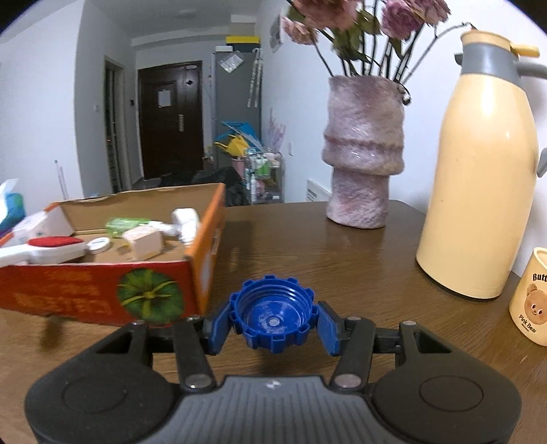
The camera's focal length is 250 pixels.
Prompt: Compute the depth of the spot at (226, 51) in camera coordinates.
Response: 2.10 meters

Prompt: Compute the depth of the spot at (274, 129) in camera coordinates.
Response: 1.99 meters

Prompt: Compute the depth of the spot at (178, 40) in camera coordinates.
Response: 2.99 meters

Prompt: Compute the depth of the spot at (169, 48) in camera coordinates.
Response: 3.05 meters

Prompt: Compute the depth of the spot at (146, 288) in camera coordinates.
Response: 0.17 meters

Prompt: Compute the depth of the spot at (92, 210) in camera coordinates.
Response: 0.35 meters

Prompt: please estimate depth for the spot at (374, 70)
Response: 0.28 meters

